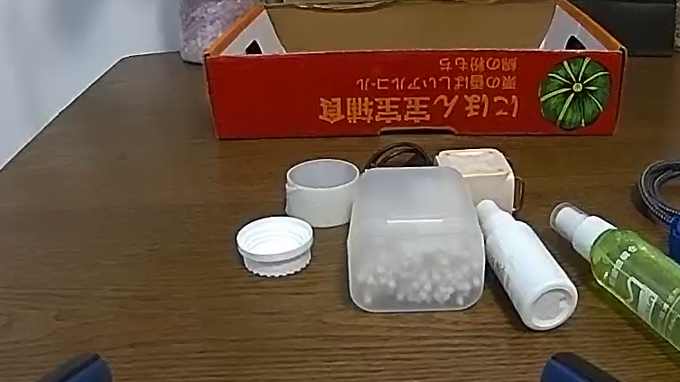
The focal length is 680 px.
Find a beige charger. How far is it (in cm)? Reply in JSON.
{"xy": [477, 173], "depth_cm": 39.0}
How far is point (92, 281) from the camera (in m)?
0.371
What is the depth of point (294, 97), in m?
0.528
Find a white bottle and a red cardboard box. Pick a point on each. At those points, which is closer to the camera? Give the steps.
White bottle: pixel (522, 264), depth ≈ 31.4 cm
Red cardboard box: pixel (414, 106), depth ≈ 52.2 cm
Comparison: 31.4 < 52.2
Closer to the camera: white bottle
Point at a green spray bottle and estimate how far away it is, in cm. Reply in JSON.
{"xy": [657, 286], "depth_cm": 28.5}
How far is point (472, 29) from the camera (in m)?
0.713
